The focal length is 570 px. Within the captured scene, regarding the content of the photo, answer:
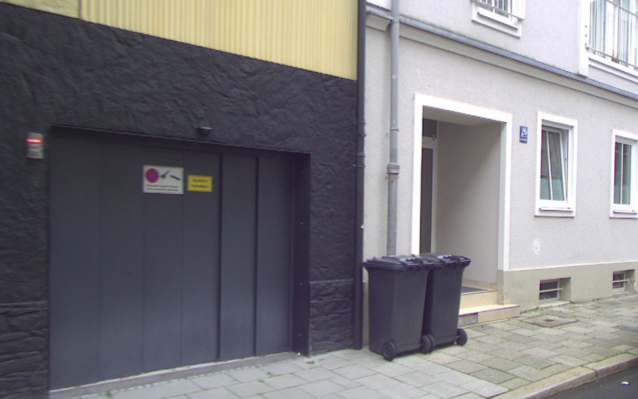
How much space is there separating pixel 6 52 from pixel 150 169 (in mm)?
1515

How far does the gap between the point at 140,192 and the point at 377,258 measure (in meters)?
2.52

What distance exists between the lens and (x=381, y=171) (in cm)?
687

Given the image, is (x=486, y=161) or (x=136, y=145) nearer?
(x=136, y=145)

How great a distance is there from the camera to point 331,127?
21.0 feet

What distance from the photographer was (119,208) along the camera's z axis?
5.46 meters

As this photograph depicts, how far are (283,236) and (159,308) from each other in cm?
149

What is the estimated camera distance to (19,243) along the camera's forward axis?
15.3 feet

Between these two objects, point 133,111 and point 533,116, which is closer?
point 133,111

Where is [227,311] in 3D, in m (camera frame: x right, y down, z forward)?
(-0.94, 1.13, 6.04)

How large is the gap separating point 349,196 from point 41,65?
3227 millimetres

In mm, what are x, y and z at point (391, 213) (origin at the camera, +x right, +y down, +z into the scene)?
(874, 161, 6758)

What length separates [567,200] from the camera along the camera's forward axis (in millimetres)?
9264

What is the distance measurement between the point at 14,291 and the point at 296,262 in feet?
9.02

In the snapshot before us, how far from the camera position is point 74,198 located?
521cm

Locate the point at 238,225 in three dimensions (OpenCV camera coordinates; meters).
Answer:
(-0.84, 0.27, 6.14)

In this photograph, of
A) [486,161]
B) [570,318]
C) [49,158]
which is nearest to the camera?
[49,158]

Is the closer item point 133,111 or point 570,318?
point 133,111

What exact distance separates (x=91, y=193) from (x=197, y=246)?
1.10m

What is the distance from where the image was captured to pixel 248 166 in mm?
6228

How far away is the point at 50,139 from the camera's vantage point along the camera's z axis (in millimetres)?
5070

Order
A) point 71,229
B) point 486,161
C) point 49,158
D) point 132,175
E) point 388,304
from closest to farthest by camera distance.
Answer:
1. point 49,158
2. point 71,229
3. point 132,175
4. point 388,304
5. point 486,161

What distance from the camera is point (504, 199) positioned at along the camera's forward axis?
8.31m
